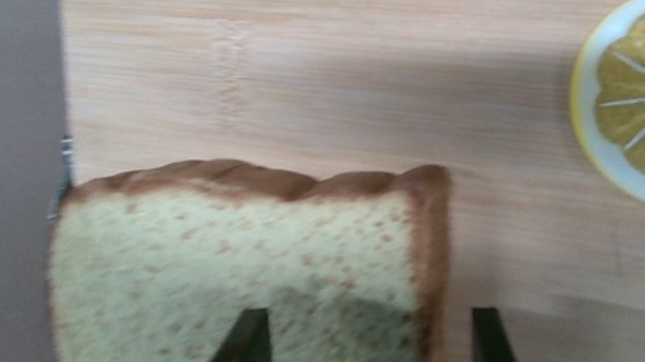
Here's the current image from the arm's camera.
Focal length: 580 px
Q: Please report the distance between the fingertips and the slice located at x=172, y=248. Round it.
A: 6 centimeters in a straight line.
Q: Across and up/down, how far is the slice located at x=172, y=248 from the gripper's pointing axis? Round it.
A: Shift 6 centimeters to the left and 2 centimeters up.
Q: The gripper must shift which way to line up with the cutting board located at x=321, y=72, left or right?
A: Confirmed: left.
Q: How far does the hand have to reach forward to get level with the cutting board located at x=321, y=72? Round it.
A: 2 centimeters in the pointing direction.
